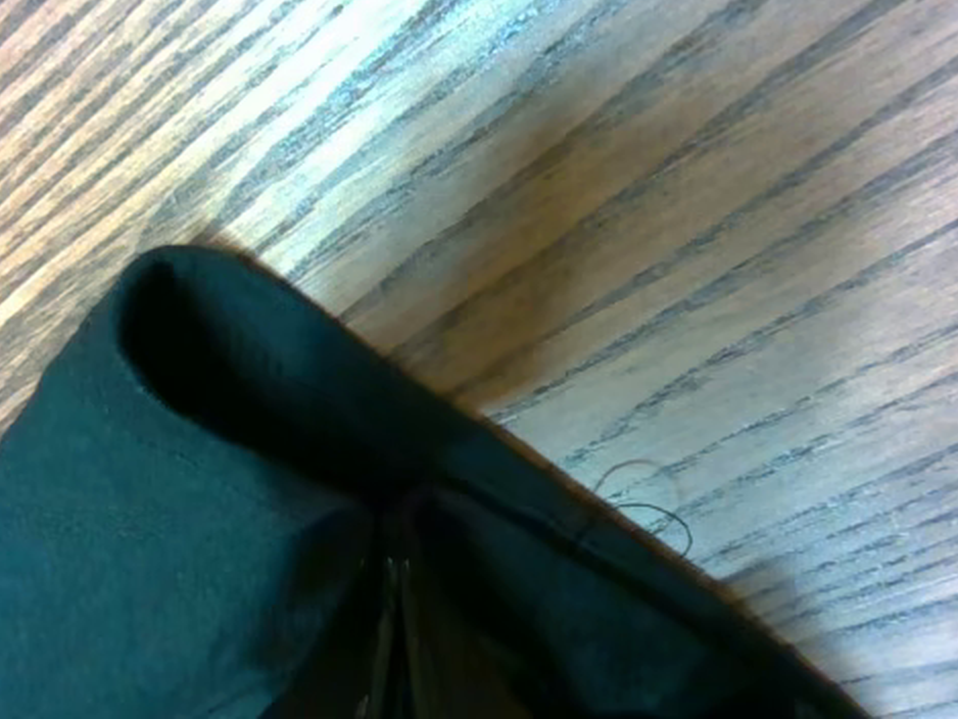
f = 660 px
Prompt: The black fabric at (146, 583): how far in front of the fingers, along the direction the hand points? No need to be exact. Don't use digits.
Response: Three centimetres.

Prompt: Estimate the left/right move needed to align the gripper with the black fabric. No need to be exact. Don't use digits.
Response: Left: five centimetres.

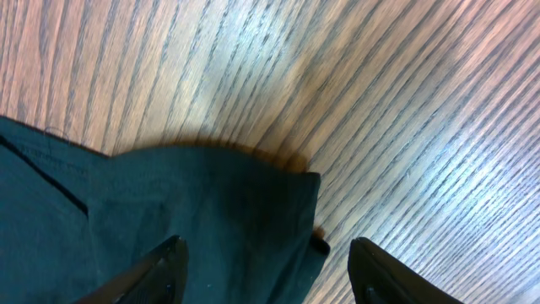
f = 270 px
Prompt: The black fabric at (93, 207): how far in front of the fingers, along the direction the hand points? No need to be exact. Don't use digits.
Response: Six centimetres.

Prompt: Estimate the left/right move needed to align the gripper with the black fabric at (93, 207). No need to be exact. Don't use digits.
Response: Left: ten centimetres.

